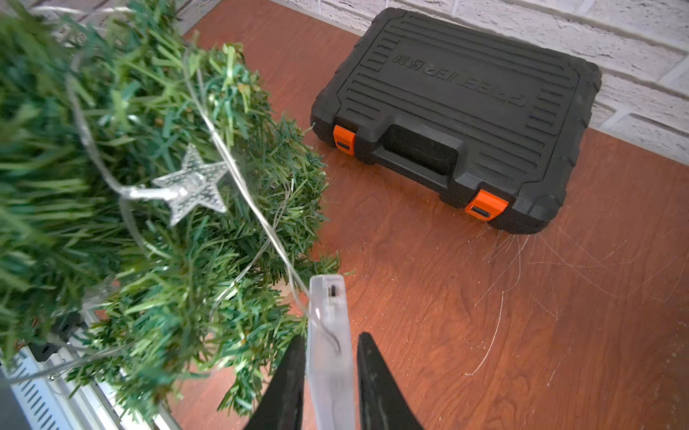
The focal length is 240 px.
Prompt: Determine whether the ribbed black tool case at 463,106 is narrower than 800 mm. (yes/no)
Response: Yes.

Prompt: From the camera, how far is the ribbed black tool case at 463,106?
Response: Approx. 13.3 in.

